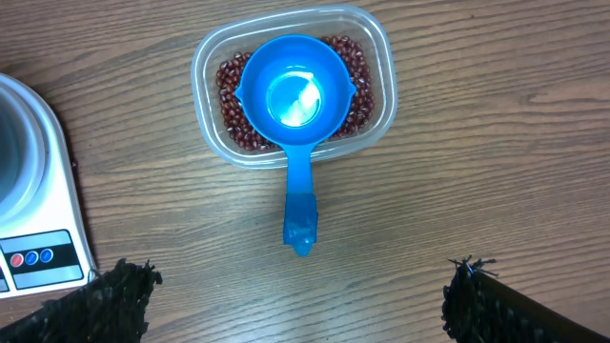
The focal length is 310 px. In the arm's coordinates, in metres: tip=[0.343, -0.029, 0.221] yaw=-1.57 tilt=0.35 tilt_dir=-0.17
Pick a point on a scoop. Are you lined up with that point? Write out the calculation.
Scoop: at (295, 90)
Where the gripper would land: (291, 198)
Error right in the image ≈ 0.004 m
Error up in the image ≈ 0.090 m
Image right, in the arm's axes = (cos(yaw), sin(yaw)) = (cos(-1.57), sin(-1.57)) = (0.001, -1.000)
Image up, in the arm's axes = (-sin(yaw), cos(yaw)) = (1.000, 0.001)
Move = error right × image right + error up × image up = 0.004 × (0.001, -1.000) + 0.090 × (1.000, 0.001) = (0.090, -0.004) m
New position = tip + move = (0.343, -0.029) + (0.090, -0.004) = (0.433, -0.033) m
Distance to move = √(0.090² + (-0.004)²) = 0.090 m
Lined up (within 0.02 m)? 0.090 ≥ 0.02, so no
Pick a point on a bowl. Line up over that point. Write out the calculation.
Bowl: at (341, 19)
Where the gripper would land: (291, 198)
Error right in the image ≈ 0.039 m
Error up in the image ≈ 0.141 m
Image right, in the arm's axes = (cos(yaw), sin(yaw)) = (cos(-1.57), sin(-1.57)) = (0.001, -1.000)
Image up, in the arm's axes = (-sin(yaw), cos(yaw)) = (1.000, 0.001)
Move = error right × image right + error up × image up = 0.039 × (0.001, -1.000) + 0.141 × (1.000, 0.001) = (0.141, -0.039) m
New position = tip + move = (0.343, -0.029) + (0.141, -0.039) = (0.484, -0.068) m
Distance to move = √(0.141² + (-0.039)²) = 0.146 m
Lined up before the move (within 0.02 m)? 0.146 ≥ 0.02, so no
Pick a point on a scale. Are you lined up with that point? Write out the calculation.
Scale: at (48, 265)
Where the gripper would land: (291, 198)
Error right in the image ≈ -0.238 m
Error up in the image ≈ -0.077 m
Image right, in the arm's axes = (cos(yaw), sin(yaw)) = (cos(-1.57), sin(-1.57)) = (0.001, -1.000)
Image up, in the arm's axes = (-sin(yaw), cos(yaw)) = (1.000, 0.001)
Move = error right × image right + error up × image up = -0.238 × (0.001, -1.000) + (-0.077) × (1.000, 0.001) = (-0.077, 0.238) m
New position = tip + move = (0.343, -0.029) + (-0.077, 0.238) = (0.266, 0.209) m
Distance to move = √((-0.077)² + 0.238²) = 0.250 m
Lined up (within 0.02 m)? 0.250 ≥ 0.02, so no
